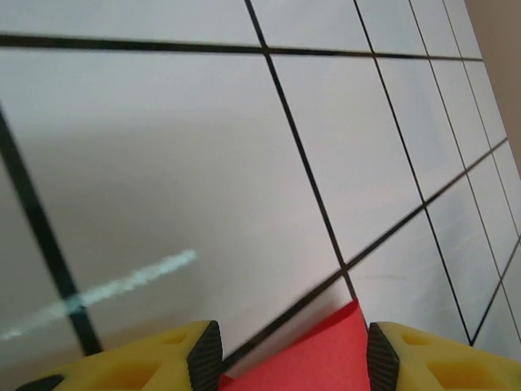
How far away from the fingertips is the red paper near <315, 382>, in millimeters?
around 41 millimeters
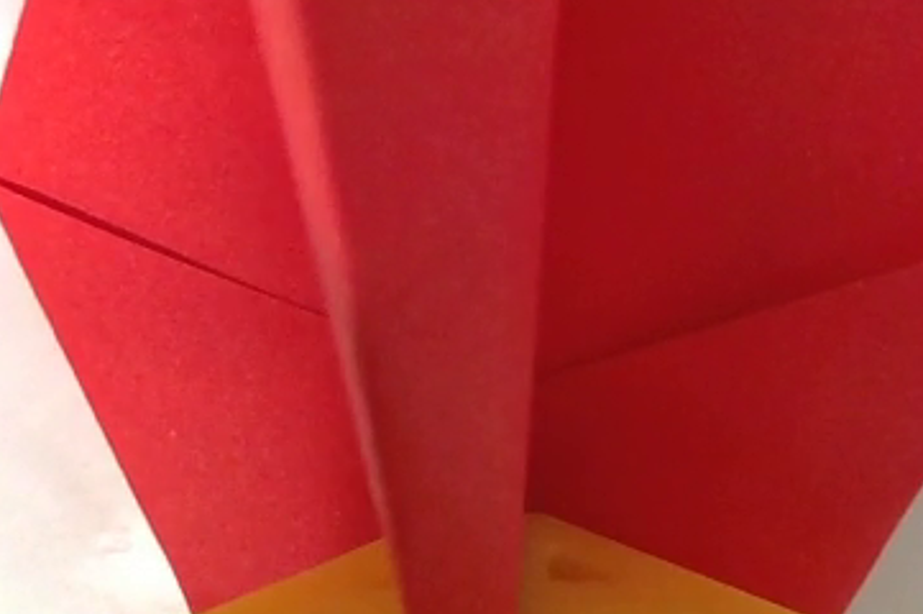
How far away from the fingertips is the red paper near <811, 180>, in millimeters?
around 46 millimeters
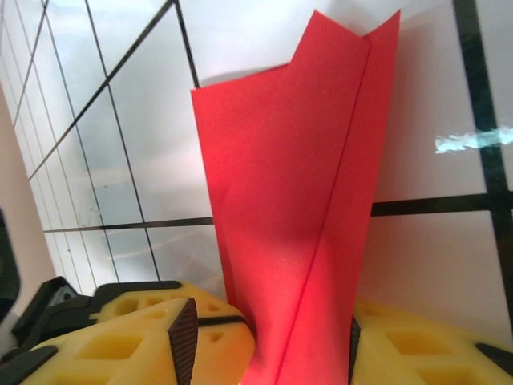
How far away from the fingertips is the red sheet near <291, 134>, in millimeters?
around 53 millimeters
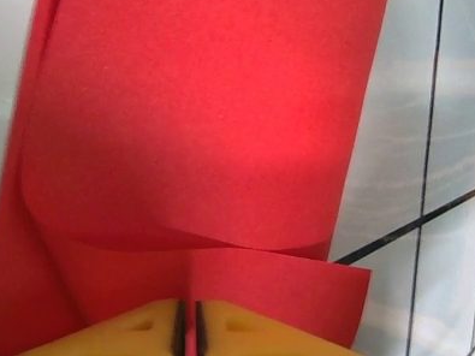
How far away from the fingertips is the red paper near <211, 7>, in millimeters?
around 62 millimeters
